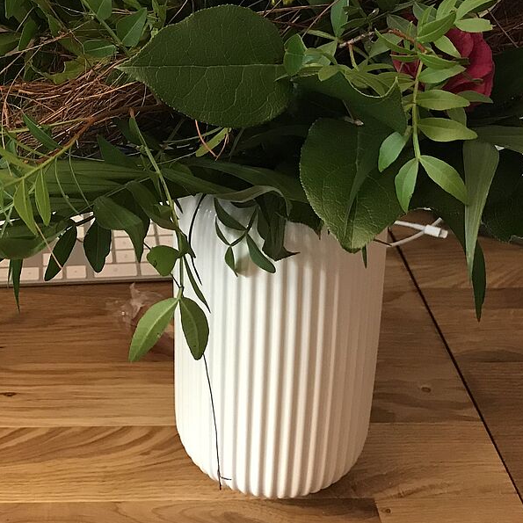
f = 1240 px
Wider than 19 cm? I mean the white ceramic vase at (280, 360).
No.
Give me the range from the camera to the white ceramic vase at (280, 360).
About 70.6 cm.
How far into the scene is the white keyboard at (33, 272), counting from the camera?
Approximately 94.4 cm.
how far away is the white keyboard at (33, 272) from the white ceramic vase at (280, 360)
I get 28.5 cm.
